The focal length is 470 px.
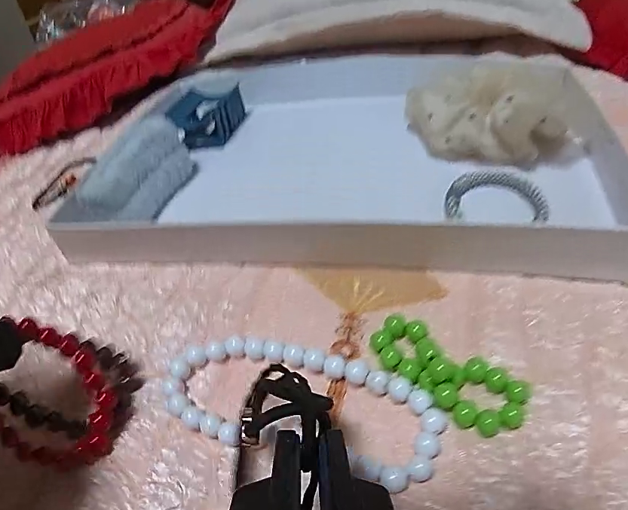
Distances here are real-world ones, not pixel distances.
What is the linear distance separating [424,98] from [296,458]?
0.814ft

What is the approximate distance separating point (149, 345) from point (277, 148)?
0.174 m

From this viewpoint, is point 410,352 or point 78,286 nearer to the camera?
point 410,352

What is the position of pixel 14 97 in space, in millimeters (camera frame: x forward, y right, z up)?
(461, -358, 208)

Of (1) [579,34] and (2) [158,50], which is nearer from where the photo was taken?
(1) [579,34]

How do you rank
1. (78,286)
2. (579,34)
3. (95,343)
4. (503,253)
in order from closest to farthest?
(503,253) → (95,343) → (78,286) → (579,34)

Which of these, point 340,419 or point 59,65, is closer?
point 340,419

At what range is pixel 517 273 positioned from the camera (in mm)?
202

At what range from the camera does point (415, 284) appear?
0.209m

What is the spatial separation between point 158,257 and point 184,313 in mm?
46

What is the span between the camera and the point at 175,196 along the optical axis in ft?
0.995

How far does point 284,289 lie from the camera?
8.72 inches

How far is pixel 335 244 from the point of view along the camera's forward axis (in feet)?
0.701

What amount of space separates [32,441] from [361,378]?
6.17 inches

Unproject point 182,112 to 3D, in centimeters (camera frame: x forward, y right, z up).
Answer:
(35.3, -10.4, 11.7)

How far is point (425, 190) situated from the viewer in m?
0.258

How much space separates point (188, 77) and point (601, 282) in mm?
430

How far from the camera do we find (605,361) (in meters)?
0.160

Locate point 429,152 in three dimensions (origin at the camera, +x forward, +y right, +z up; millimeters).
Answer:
(287, 73, 67)

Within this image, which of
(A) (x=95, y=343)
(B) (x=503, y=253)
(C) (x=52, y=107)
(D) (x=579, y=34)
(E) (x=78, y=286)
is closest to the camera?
(B) (x=503, y=253)

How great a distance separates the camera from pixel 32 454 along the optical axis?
0.153m

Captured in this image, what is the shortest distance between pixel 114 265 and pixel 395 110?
0.231 m

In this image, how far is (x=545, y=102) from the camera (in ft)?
0.776
